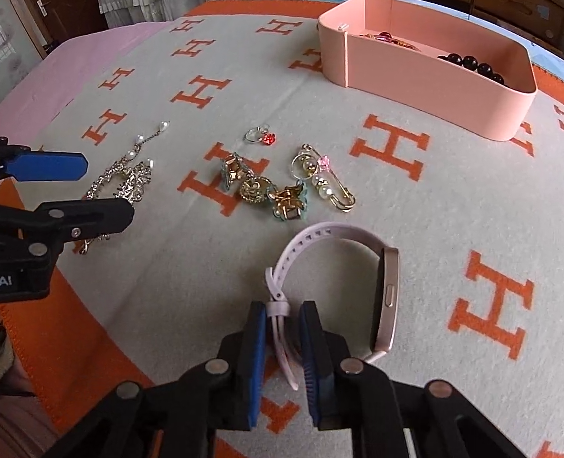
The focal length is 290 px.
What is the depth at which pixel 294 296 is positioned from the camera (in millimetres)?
134

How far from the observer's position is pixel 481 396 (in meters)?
0.095

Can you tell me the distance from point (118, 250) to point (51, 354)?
0.289ft

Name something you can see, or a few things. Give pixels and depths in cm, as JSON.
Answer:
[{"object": "blanket", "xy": [448, 201], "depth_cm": 14.7}, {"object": "smartwatch", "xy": [343, 282], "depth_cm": 13.4}]

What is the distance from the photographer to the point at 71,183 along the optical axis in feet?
0.683

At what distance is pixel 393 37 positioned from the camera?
24.7cm

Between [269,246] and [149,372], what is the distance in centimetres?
9.1

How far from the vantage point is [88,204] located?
0.373 ft

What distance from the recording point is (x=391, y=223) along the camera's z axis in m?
0.146

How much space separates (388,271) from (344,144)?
0.315 ft

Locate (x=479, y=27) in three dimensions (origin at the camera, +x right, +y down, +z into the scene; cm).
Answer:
(18.9, -19.5, 18.1)

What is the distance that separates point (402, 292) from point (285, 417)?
0.256 ft

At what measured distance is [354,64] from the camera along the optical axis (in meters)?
0.187

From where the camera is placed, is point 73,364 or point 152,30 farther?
point 152,30

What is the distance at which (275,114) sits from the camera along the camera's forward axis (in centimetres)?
20.1

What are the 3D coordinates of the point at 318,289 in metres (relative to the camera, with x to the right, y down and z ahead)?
(0.017, 0.029, 0.135)

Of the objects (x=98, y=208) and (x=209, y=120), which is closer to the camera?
(x=98, y=208)

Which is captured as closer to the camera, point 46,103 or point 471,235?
point 471,235
